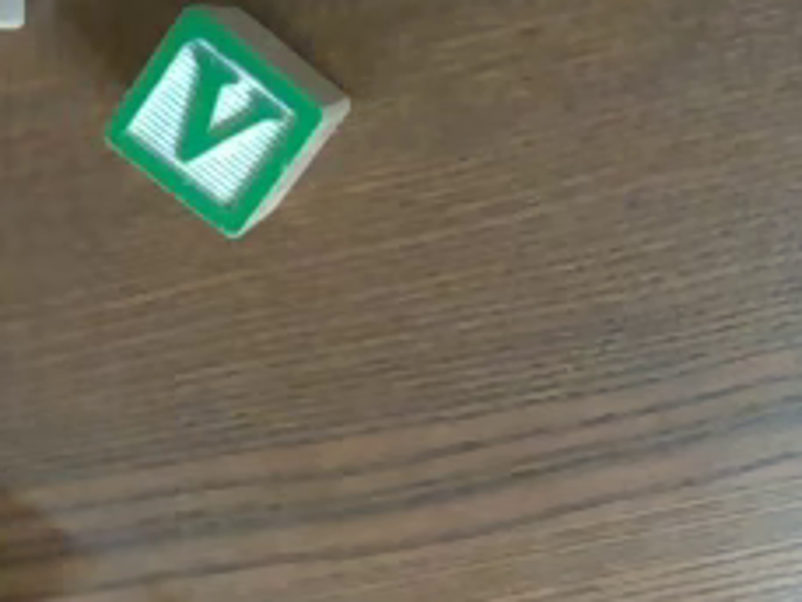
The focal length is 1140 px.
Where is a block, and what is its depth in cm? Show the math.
Position in the image: (225, 117)
Opposite edges: (151, 59), (301, 174)
Size in pixels = √((301 - 151)² + (174 - 59)²) = 189 px
Real size ≈ 3.3 cm
Distance = focal length × real size / size in pixels = 1140 × 3.3 / 189 = 19.9 cm
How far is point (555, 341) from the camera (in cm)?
24.4
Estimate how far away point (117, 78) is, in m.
0.231
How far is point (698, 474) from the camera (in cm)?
25.2
